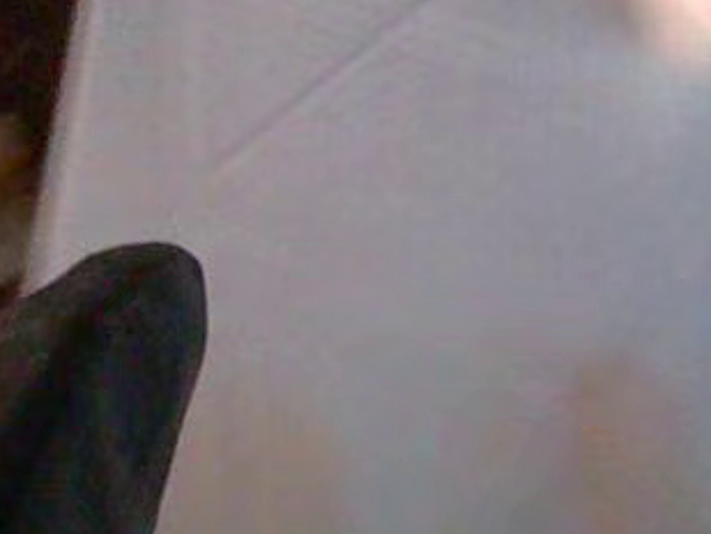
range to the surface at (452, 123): 23.5 centimeters
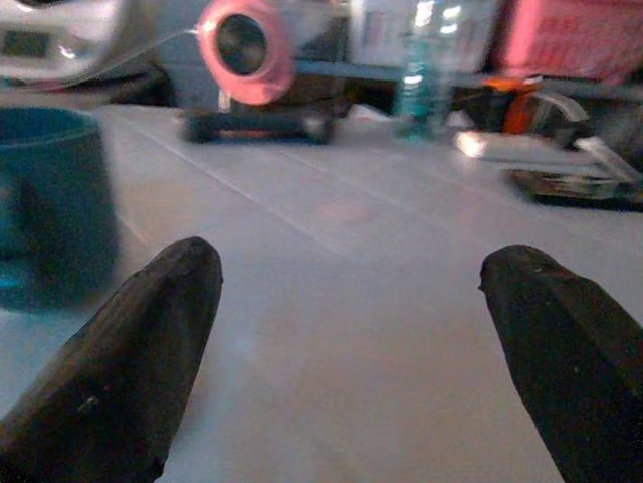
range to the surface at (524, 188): 39.1 centimeters
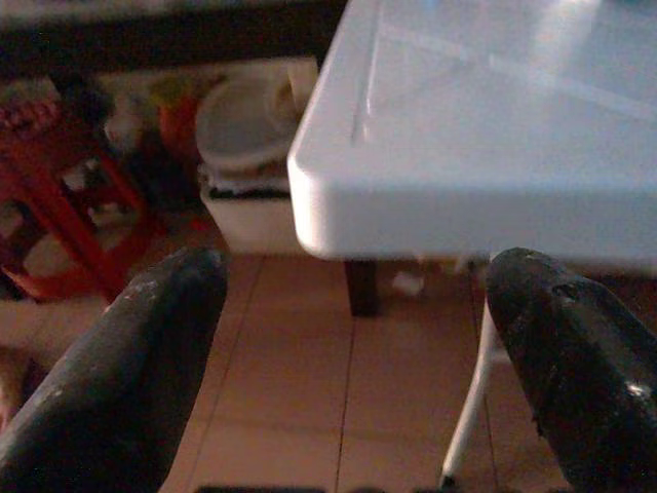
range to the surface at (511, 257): 9.7 centimeters
